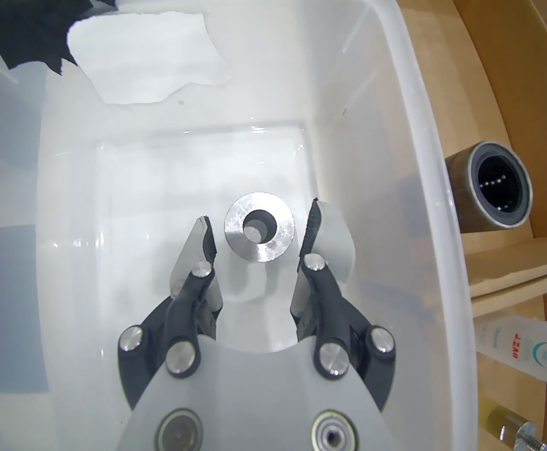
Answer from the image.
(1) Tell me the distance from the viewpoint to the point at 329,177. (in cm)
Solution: about 15.1 cm
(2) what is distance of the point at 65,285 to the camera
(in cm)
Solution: about 14.4 cm
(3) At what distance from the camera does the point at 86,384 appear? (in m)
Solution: about 0.137 m
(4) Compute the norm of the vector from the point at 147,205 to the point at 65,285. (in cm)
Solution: about 8.3 cm
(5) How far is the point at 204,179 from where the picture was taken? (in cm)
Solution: about 16.3 cm
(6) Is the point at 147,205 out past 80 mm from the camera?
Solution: yep
